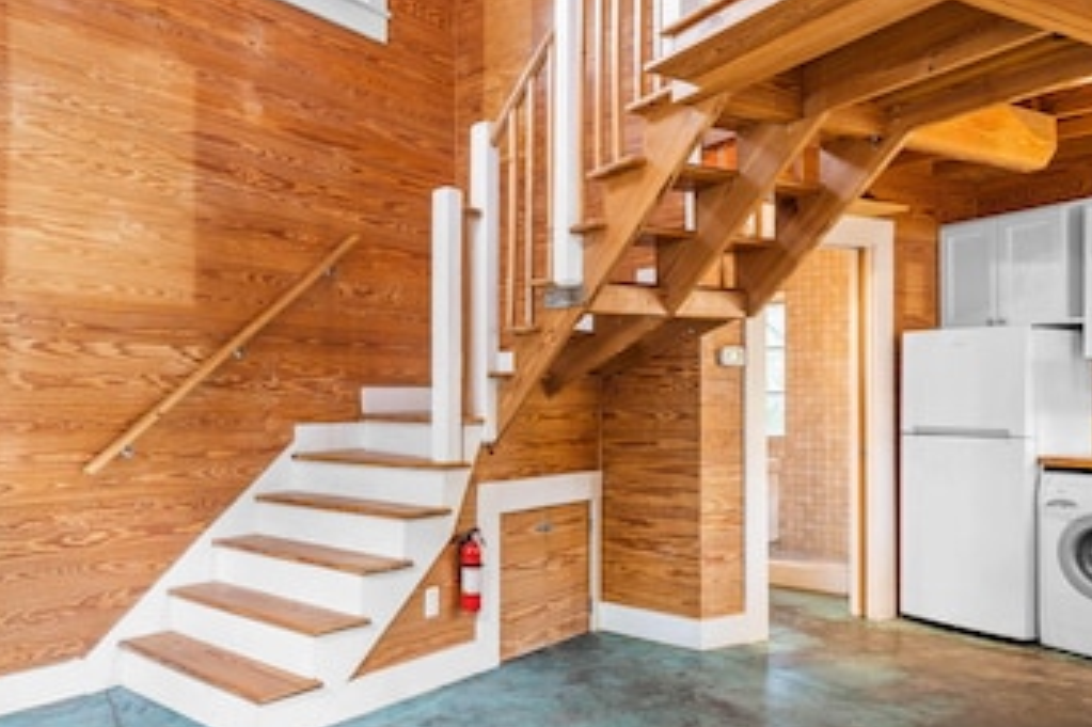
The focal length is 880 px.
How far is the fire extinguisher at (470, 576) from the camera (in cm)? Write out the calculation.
Opposite edges: (471, 529), (471, 613)
Real span ≈ 35.4 cm
Span in pixels = 613 - 529 = 84 px
Distance = focal length × real span / span in pixels = 880 × 35.4 / 84 = 370.9 cm
